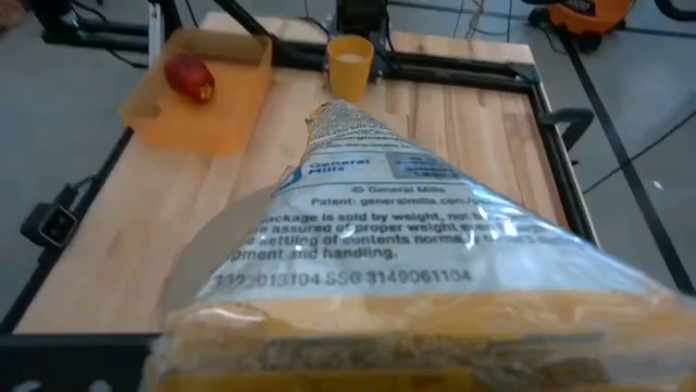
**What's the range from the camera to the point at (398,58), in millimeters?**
747 millimeters

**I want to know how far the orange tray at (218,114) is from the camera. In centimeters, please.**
63.6 centimeters

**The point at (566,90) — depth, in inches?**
83.5 inches

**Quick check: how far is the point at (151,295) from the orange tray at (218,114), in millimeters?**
334 millimeters

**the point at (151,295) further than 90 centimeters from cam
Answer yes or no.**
no

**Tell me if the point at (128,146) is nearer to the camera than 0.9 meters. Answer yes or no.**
yes

